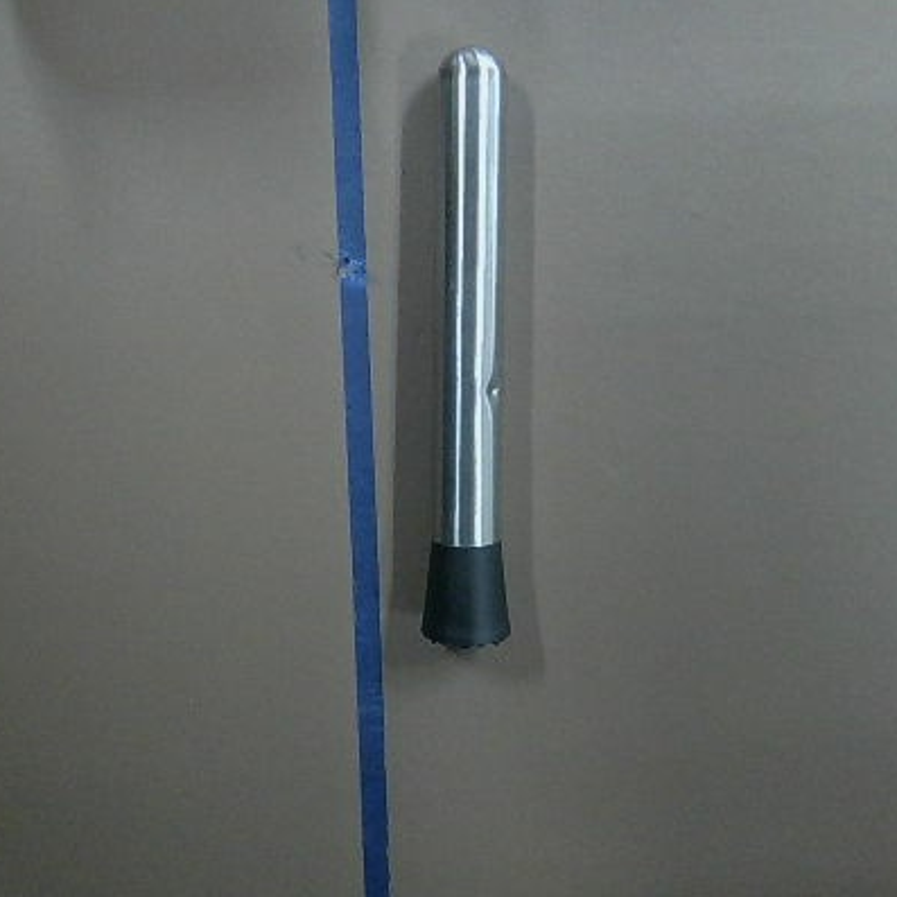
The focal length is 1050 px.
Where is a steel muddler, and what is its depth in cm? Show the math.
Pixel: (473, 355)
Edges: (465, 50), (465, 649)
Apparent size = 649 - 50 = 599 px
Real size: about 20.8 cm
Distance = focal length * real size / apparent size = 1050 * 20.8 / 599 = 36.5 cm
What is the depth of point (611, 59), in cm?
37.6
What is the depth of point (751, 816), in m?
0.404
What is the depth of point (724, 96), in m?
0.378
